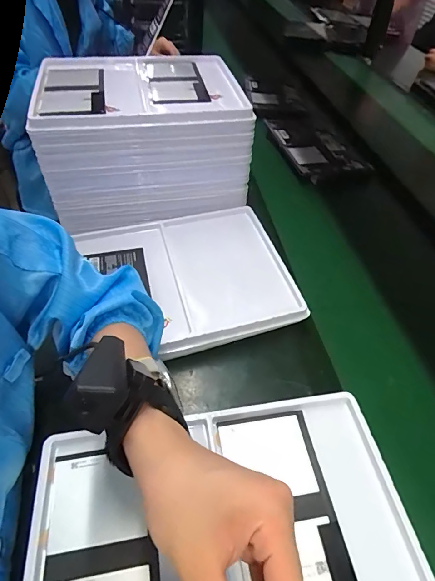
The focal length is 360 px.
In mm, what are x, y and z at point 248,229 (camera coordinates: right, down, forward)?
(52, -101, 603)

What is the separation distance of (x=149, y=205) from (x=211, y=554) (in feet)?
1.69

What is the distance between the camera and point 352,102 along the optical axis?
1.23 metres

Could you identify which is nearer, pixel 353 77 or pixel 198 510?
pixel 198 510

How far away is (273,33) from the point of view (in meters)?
1.43

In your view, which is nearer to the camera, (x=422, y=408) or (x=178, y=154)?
(x=422, y=408)

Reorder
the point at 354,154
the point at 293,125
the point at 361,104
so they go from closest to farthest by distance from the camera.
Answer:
the point at 354,154 < the point at 293,125 < the point at 361,104

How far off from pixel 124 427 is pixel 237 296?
11.85 inches

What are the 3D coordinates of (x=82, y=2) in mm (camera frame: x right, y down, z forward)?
(-320, -683, 860)

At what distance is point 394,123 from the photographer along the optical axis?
1048mm

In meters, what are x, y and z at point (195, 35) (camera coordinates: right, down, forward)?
(-0.072, -0.853, 1.212)

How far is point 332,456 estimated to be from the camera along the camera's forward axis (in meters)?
0.36

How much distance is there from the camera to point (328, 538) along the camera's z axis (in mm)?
308

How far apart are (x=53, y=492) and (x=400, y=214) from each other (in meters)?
0.75

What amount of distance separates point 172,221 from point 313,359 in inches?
12.28

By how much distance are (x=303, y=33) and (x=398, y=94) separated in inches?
21.28

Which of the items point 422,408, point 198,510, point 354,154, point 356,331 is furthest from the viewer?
point 354,154

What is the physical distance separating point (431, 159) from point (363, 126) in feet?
1.01

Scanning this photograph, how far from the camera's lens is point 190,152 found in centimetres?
56.0

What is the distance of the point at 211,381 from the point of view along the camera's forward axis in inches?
17.99

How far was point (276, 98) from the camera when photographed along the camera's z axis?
1016 mm

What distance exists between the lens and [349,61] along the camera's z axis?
1.32m

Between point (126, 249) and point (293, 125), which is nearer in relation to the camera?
point (126, 249)
